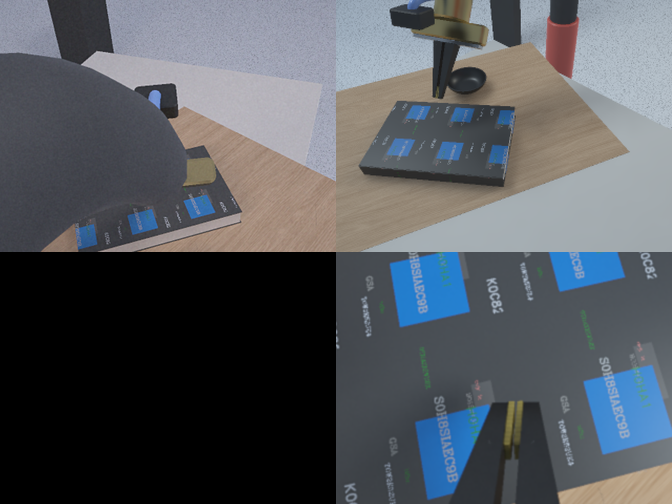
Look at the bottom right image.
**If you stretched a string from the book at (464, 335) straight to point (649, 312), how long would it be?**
Approximately 104 millimeters.

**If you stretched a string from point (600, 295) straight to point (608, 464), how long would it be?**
Approximately 91 millimeters.

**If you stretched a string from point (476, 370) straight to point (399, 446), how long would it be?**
Approximately 54 millimeters.

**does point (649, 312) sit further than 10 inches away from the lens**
No

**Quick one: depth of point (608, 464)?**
180 millimeters from the camera.

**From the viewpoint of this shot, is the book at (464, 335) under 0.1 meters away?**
No

